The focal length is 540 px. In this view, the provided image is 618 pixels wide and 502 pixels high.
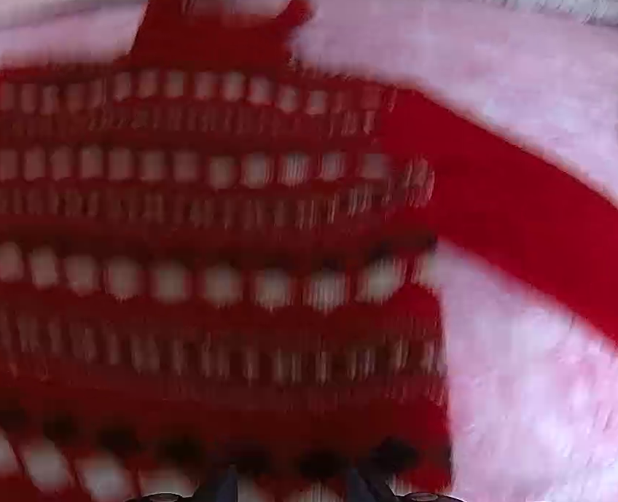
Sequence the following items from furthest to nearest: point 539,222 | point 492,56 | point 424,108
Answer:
1. point 492,56
2. point 424,108
3. point 539,222

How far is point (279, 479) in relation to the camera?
15.7cm

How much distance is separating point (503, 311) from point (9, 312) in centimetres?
20.8

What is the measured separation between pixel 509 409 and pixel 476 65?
34.2 cm

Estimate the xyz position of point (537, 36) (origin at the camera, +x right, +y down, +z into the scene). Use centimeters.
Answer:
(24.5, -24.3, 52.2)

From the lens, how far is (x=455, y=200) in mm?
275

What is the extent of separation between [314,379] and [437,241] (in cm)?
9.7

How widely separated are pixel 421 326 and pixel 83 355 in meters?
0.13

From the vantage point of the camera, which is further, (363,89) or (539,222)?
(363,89)

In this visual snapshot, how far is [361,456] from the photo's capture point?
163mm

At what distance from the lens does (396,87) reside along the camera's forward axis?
0.38 meters

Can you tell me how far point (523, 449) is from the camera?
166 millimetres

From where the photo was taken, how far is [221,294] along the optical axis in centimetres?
21.4

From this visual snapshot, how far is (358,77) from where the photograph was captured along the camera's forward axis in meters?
0.39

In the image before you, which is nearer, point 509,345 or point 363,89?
point 509,345

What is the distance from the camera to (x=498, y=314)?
21.4cm

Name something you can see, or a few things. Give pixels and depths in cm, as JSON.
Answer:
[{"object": "blanket", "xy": [580, 422], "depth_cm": 17.2}, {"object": "sweater", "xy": [142, 276], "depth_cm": 22.1}]

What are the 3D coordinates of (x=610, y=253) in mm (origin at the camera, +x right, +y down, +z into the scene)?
(158, -4, 254)
